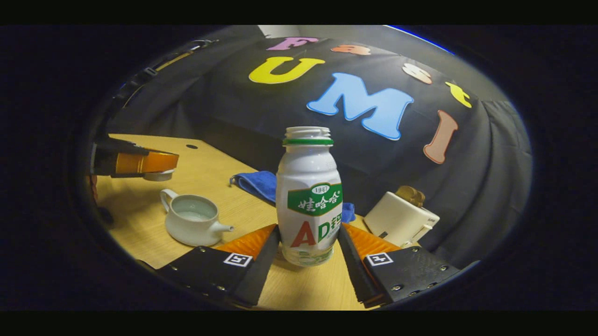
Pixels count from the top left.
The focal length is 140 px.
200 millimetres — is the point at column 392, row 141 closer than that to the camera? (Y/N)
N.
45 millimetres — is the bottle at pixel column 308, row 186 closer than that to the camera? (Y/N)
N.
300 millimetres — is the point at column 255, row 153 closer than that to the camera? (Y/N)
N.
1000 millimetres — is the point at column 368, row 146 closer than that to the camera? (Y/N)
Y.
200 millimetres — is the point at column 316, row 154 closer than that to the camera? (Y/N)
Y.
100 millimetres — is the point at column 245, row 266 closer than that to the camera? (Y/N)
Y.
